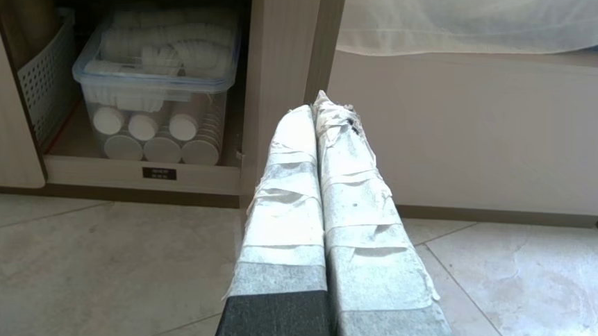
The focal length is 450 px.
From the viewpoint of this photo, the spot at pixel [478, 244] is 1.03 m away.
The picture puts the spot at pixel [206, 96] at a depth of 0.84 m.
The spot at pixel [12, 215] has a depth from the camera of 0.92 m.
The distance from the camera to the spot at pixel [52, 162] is 0.90 m.
